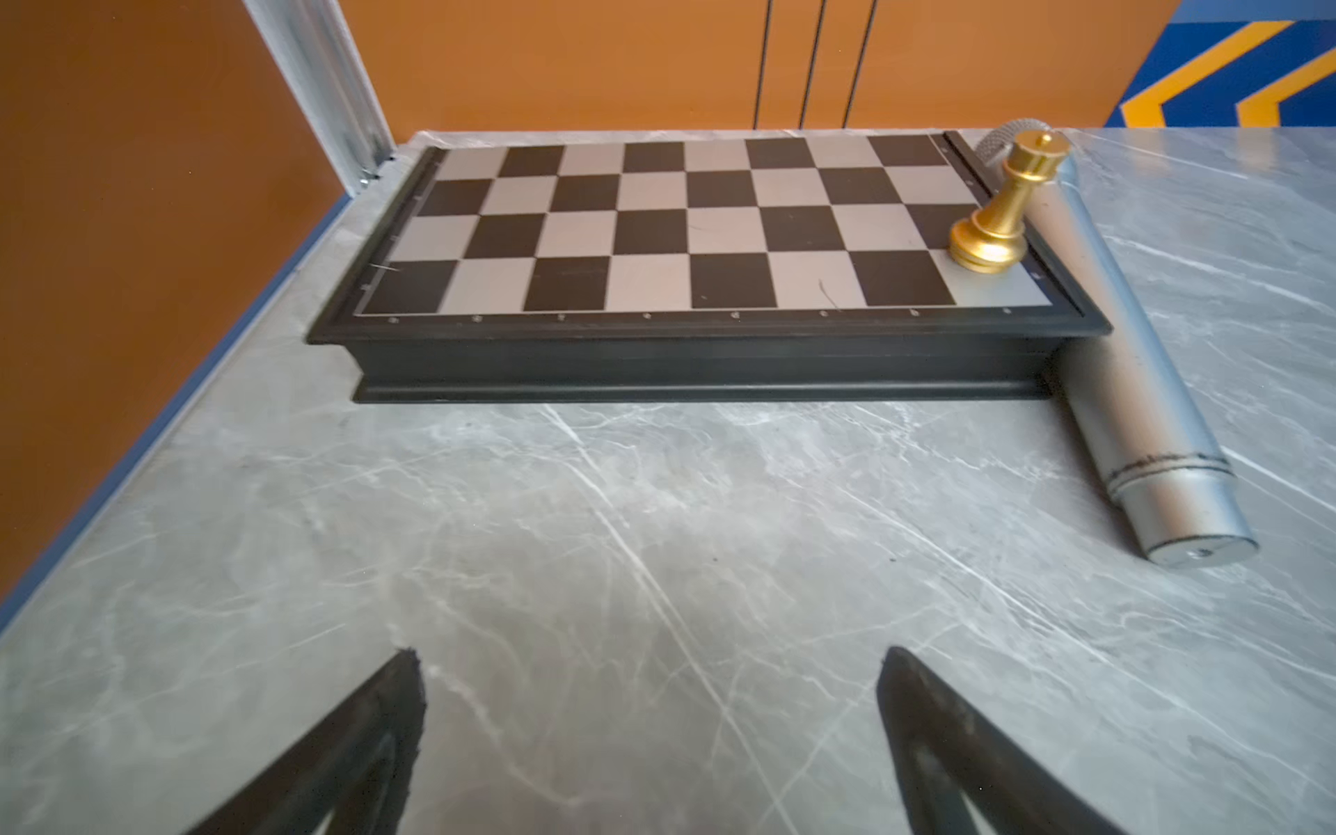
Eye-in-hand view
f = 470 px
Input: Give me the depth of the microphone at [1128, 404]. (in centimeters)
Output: 16.9 centimeters
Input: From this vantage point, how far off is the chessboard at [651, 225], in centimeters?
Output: 23.0 centimeters
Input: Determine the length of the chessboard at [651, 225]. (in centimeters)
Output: 31.2 centimeters
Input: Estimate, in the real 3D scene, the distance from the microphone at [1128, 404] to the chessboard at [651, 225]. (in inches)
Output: 7.9 inches
